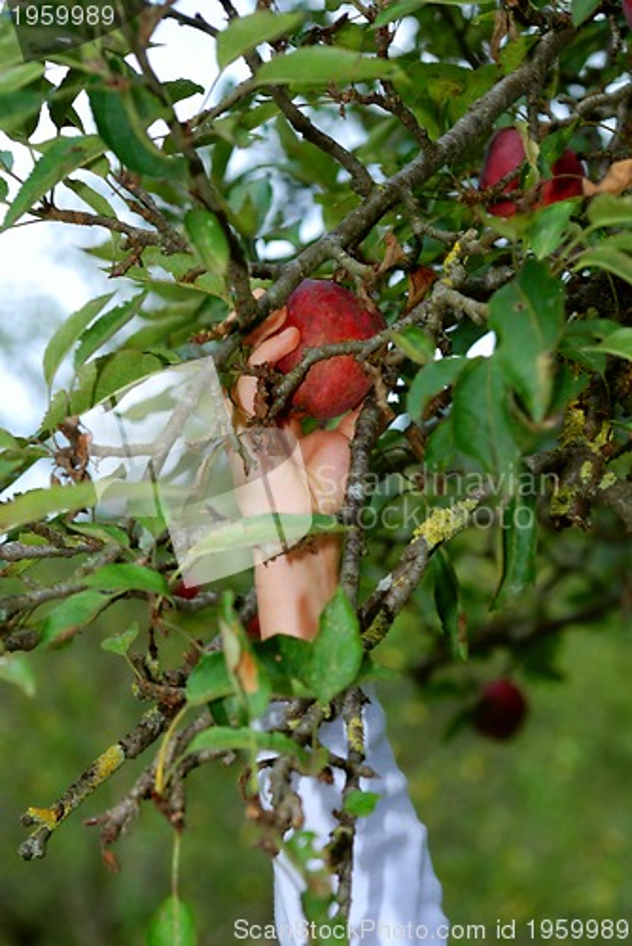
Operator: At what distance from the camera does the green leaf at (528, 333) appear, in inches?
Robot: 32.4 inches, roughly.
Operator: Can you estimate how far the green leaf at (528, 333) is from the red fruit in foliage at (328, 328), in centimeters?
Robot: About 25.7 centimeters.
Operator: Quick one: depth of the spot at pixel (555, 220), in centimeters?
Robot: I'd say 87.4 centimeters.
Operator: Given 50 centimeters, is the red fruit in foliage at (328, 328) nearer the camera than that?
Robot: no
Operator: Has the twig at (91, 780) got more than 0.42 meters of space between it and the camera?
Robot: yes
